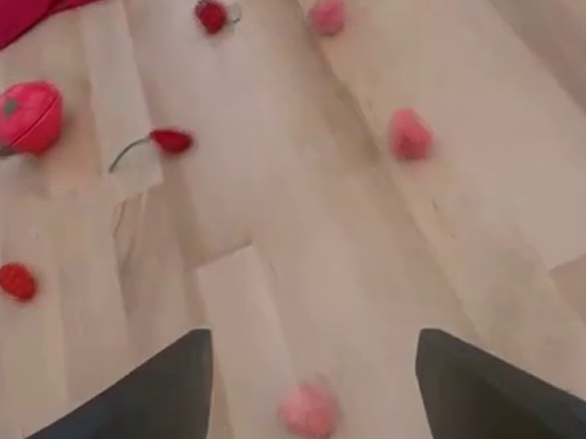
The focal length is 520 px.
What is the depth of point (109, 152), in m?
0.395
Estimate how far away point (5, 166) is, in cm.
42.8
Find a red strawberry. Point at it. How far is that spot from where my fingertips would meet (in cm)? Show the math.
Where the fingertips would meet: pixel (324, 345), depth ~ 10.9 cm
Red strawberry: pixel (13, 278), depth ~ 34.5 cm
Ahead = object depth - fingertip depth = 34.5 - 10.9 = 23.6 cm
Right of the fingertips ~ -18.4 cm
Down from the fingertips ~ -0.4 cm
Total distance = sqrt(ahead**2 + right**2 + down**2) = sqrt(23.6**2 + (-18.4)**2 + (-0.4)**2) = 29.9 cm
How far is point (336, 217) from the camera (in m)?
0.308
